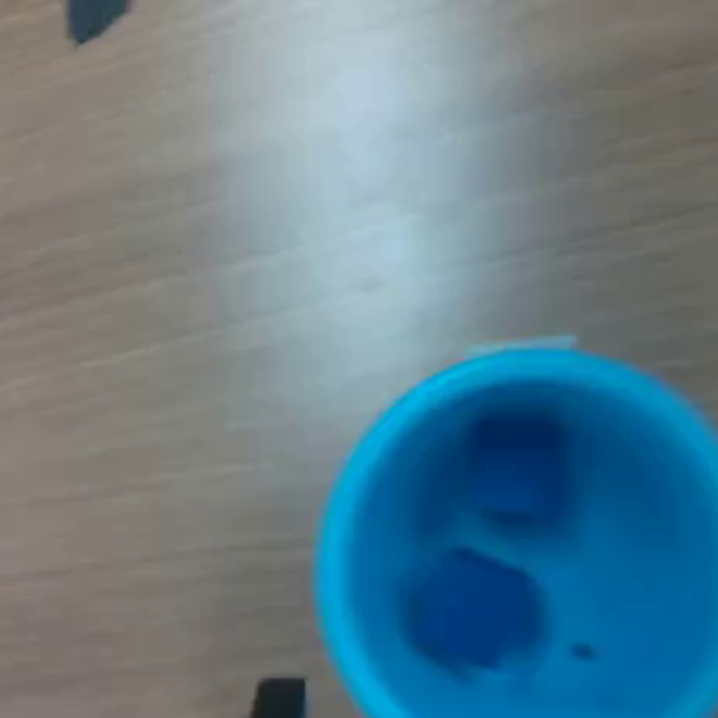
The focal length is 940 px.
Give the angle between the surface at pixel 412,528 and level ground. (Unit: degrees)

70

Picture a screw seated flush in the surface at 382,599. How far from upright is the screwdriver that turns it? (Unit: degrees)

86

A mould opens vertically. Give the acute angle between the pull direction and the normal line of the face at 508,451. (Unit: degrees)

18

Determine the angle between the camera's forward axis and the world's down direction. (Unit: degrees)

13

